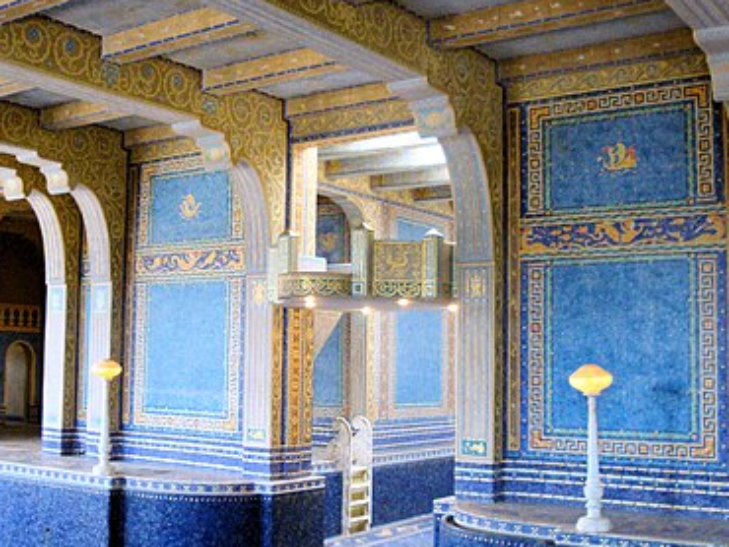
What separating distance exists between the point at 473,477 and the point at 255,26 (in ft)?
9.92

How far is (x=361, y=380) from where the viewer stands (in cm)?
1037

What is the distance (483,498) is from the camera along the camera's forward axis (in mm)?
6348

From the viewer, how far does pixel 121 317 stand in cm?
877

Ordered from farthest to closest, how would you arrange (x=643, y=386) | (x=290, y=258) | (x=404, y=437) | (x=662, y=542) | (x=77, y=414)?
(x=404, y=437) → (x=77, y=414) → (x=290, y=258) → (x=643, y=386) → (x=662, y=542)

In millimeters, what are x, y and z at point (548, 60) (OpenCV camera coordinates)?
(1152, -1337, 6476)

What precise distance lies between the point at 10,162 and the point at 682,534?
621 centimetres

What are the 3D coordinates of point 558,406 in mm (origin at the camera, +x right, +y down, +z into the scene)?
(1182, 810, 6304)

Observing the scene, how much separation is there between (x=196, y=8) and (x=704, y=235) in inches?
124

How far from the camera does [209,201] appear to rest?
8.37 meters

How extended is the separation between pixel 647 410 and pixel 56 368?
5367 mm

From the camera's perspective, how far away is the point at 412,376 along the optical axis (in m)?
11.1

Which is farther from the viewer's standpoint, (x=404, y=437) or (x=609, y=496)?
(x=404, y=437)

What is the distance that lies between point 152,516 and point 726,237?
13.4ft

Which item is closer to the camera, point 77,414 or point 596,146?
point 596,146

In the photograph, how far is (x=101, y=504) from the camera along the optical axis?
700cm

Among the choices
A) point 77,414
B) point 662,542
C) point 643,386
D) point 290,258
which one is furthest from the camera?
point 77,414

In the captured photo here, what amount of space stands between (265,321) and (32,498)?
210 centimetres

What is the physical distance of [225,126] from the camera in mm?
7275

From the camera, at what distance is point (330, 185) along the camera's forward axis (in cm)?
994

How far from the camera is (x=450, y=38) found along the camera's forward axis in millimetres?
6002

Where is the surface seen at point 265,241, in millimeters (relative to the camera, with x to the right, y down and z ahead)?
(-744, -243, 7706)
